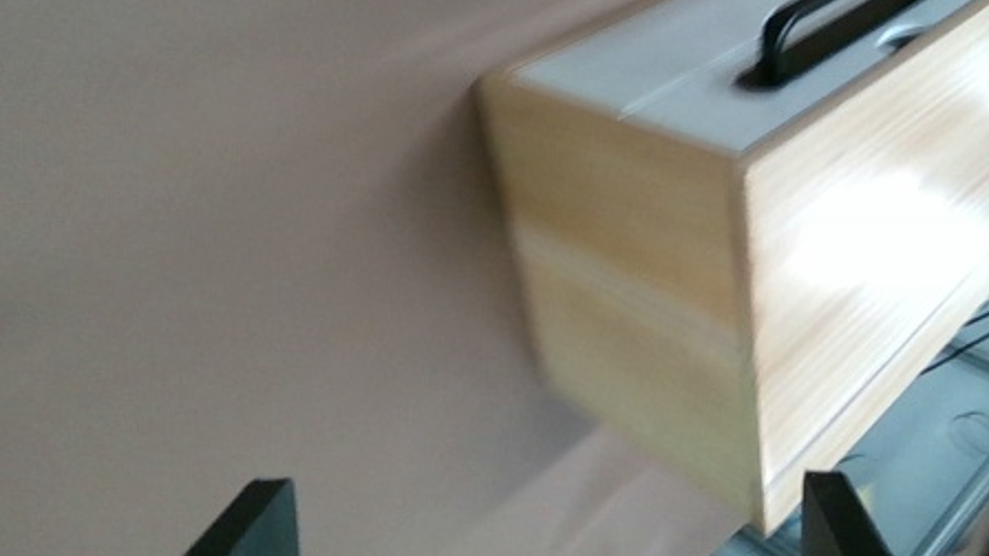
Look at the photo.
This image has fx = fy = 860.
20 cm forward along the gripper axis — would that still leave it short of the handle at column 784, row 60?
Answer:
yes
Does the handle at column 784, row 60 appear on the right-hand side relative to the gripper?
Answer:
yes
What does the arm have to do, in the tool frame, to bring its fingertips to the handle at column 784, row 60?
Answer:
right by 10.8 cm, up by 9.4 cm, forward by 32.1 cm
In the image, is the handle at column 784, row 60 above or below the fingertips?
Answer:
above
